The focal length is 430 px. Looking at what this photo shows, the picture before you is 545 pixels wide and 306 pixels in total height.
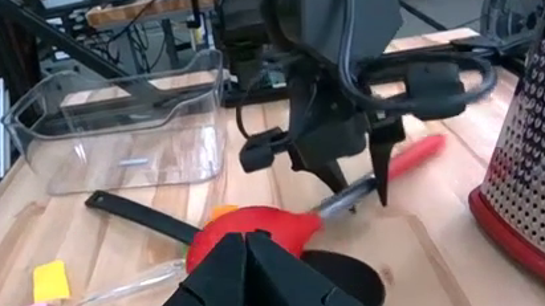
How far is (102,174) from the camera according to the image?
49.9cm

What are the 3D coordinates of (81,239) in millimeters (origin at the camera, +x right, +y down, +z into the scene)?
(-201, 90, 429)

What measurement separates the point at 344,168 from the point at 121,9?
1.423 m

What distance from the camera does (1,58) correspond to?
23.38 inches

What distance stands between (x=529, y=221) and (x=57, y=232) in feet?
1.430

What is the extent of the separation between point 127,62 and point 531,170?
1.707 metres

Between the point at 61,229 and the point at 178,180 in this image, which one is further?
the point at 178,180

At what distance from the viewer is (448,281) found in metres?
0.348

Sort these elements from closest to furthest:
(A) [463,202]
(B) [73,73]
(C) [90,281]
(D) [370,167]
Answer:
(C) [90,281]
(A) [463,202]
(D) [370,167]
(B) [73,73]

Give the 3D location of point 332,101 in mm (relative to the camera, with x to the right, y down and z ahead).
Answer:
(41, -36, 320)

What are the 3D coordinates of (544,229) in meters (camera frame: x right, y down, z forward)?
(0.190, 0.055, 0.329)

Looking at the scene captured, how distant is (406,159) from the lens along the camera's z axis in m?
0.477

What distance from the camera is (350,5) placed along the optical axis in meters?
0.272

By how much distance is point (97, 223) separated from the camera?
0.452 metres

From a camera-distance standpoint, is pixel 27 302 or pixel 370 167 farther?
pixel 370 167

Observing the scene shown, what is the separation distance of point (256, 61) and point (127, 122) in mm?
217

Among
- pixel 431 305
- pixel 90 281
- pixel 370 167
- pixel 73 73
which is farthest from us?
pixel 73 73

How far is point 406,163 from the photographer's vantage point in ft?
1.561

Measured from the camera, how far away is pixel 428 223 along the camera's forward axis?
1.340 feet

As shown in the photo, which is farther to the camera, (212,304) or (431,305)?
(431,305)

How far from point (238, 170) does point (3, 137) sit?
366mm

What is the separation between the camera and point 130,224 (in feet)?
1.460

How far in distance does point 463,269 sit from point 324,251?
10.8cm
